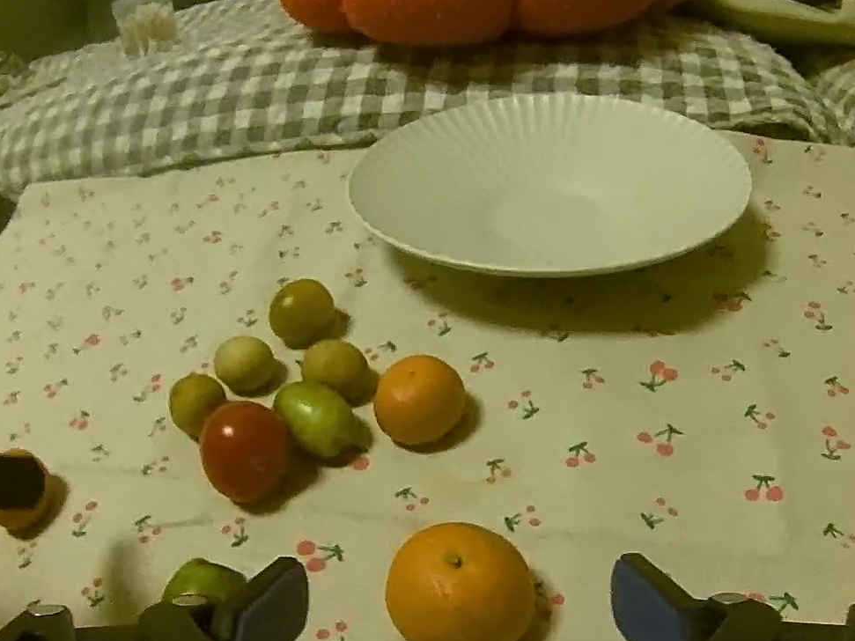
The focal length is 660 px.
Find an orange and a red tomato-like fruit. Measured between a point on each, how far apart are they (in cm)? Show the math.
Orange: at (459, 593), depth ≈ 17.2 cm
Red tomato-like fruit: at (243, 442), depth ≈ 22.6 cm
Difference across the image ≈ 8.6 cm
Depth difference = 22.6 − 17.2 = 5.4 cm
Total distance = √(difference across the image² + depth difference²) = √(8.6² + 5.4²) = 10.2 cm
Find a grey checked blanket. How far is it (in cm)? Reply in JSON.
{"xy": [248, 81], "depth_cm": 46.3}
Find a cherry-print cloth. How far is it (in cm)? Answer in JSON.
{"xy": [845, 402], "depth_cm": 24.0}
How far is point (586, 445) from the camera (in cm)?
24.0
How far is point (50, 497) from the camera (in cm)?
25.4
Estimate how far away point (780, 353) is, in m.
0.27
